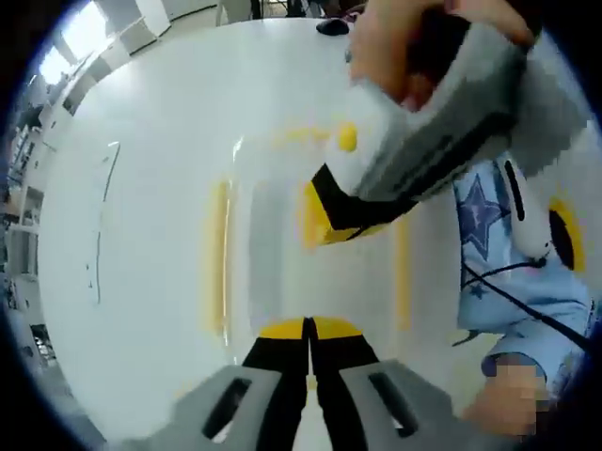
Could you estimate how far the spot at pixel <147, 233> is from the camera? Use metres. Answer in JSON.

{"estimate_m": 0.196}

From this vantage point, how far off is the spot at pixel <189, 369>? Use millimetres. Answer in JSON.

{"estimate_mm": 167}

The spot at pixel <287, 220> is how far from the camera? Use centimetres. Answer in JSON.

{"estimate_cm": 20.8}

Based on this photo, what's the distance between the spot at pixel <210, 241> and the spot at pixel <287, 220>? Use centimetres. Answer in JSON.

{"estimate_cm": 8.9}

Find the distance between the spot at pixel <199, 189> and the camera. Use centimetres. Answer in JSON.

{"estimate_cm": 21.0}

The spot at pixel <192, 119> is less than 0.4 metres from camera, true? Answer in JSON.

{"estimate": true}

